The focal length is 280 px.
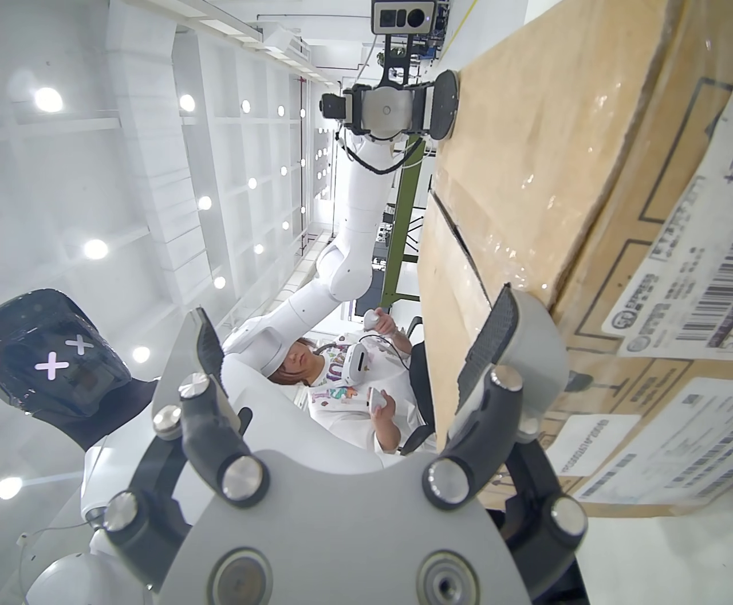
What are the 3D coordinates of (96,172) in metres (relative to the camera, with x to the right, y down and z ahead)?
(-3.087, -1.415, 3.086)

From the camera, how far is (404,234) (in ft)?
3.387

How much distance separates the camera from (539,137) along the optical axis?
93 millimetres

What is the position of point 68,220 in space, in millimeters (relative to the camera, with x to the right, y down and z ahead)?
(-3218, -795, 2882)

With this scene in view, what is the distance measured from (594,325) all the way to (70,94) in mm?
4758

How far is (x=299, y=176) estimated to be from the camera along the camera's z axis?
687.2 cm

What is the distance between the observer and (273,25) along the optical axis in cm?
440.5

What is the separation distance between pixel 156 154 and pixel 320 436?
459.0 centimetres

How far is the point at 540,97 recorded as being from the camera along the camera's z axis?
93 mm

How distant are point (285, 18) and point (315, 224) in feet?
13.321

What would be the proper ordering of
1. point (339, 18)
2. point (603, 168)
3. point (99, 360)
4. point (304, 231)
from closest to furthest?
point (603, 168)
point (99, 360)
point (339, 18)
point (304, 231)

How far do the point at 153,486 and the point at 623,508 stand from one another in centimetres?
22.5

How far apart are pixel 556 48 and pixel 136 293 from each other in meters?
4.743

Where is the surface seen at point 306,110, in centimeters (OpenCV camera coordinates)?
(-117.5, -434.7, 644.0)

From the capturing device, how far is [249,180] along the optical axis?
531.9 centimetres

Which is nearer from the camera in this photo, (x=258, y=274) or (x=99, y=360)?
(x=99, y=360)

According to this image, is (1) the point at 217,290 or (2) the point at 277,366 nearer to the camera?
(2) the point at 277,366

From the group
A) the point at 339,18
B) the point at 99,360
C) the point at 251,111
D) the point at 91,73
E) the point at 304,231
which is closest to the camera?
the point at 99,360

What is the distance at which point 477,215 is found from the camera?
157 mm

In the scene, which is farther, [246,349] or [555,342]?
[246,349]

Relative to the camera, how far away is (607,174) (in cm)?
6.0

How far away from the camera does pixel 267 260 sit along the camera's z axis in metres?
6.207

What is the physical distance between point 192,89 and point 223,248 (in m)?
2.528
